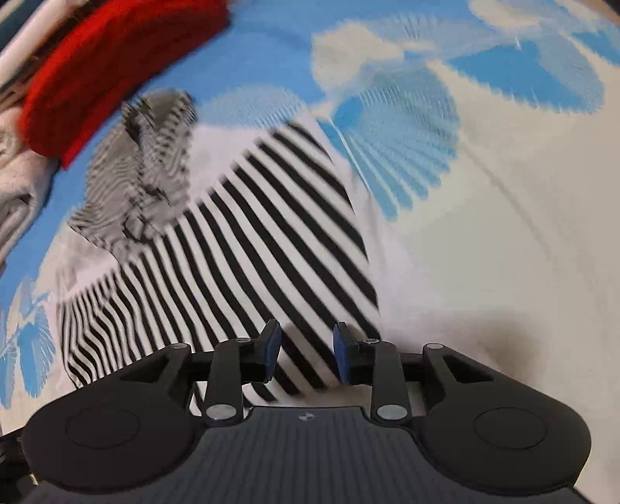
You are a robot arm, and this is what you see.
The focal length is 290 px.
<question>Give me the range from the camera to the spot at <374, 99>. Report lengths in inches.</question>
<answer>9.7 in</answer>
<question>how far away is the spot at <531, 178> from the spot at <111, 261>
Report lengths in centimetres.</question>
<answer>42.2 cm</answer>
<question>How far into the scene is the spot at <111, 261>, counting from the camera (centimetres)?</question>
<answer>28.4 cm</answer>
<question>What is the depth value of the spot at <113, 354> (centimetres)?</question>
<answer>23.4 cm</answer>
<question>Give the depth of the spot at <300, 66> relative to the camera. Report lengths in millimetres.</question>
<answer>312 mm</answer>
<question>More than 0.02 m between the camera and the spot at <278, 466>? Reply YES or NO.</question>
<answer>YES</answer>
